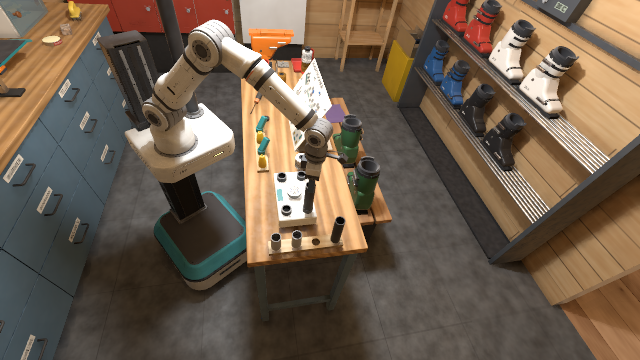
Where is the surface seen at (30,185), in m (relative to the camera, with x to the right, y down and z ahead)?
(-1.297, 0.025, 1.319)

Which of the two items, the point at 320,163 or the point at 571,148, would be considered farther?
the point at 571,148

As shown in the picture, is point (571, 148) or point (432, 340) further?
point (432, 340)

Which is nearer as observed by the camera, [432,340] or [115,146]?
[432,340]

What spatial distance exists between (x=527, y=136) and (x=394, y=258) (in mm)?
1221

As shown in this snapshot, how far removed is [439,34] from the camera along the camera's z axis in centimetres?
265.0

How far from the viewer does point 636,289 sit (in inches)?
81.00

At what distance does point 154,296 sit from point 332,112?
1687 millimetres

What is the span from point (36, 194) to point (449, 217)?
8.235 feet

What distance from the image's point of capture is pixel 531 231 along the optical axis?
1724 mm

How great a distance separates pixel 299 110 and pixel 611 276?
6.279ft

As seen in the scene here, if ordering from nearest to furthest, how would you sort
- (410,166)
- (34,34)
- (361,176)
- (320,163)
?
(320,163) < (361,176) < (34,34) < (410,166)

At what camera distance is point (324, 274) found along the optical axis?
1.889 metres

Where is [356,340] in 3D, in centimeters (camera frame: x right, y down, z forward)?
(20.5, 90.3, 165.6)

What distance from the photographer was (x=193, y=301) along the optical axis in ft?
5.576

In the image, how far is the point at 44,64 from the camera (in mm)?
1569

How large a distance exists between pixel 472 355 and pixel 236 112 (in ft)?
8.677

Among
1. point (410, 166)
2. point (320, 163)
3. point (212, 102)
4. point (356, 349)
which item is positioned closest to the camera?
point (320, 163)

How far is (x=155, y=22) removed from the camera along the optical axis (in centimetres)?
275.3

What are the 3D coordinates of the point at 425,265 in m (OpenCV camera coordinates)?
(0.719, 0.583, 2.006)

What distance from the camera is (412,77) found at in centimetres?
294.6

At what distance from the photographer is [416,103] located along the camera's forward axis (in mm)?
3213

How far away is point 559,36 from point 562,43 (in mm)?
50
